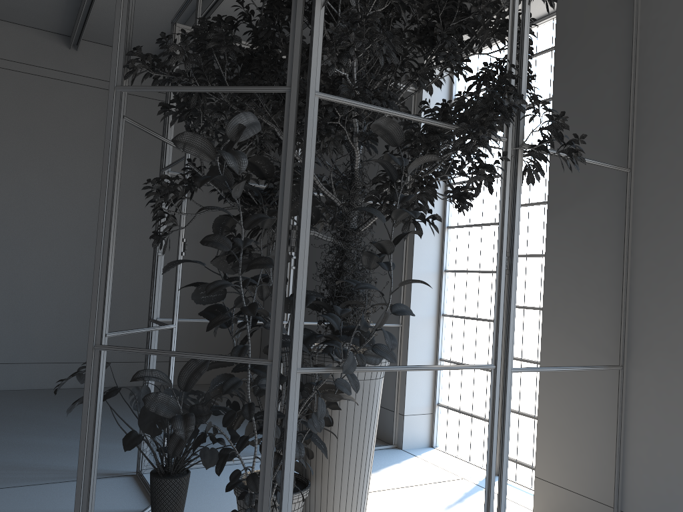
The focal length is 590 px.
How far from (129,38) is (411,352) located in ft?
12.0

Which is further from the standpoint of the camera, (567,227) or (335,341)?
(567,227)

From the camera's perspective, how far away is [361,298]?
3512 mm

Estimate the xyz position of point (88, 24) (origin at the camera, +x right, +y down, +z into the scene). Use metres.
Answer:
(-2.95, -2.70, 6.90)

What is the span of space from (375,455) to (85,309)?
4.24 meters

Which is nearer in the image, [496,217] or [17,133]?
[496,217]

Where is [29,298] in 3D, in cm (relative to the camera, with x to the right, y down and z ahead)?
(-373, 50, 705)

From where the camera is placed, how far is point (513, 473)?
475 cm

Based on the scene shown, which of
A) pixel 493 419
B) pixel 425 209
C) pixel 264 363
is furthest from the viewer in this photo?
pixel 425 209

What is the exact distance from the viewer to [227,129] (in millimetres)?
2170

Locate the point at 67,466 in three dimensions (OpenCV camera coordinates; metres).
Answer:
(-2.05, 1.57, 4.42)

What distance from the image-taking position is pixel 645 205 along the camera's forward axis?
3.34 metres

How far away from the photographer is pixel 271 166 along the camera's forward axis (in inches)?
132

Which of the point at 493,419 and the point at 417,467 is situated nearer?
the point at 493,419

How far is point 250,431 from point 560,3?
3.39 metres

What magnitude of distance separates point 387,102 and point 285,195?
44.4 inches

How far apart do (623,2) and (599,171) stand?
1.02m

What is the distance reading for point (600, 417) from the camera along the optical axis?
3486mm

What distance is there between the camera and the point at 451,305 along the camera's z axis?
5570mm

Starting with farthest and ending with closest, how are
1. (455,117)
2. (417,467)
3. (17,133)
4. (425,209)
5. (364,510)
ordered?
(17,133) → (417,467) → (455,117) → (364,510) → (425,209)

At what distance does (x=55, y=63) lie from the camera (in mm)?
7221

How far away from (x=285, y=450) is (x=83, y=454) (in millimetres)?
856

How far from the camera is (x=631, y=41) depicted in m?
3.50
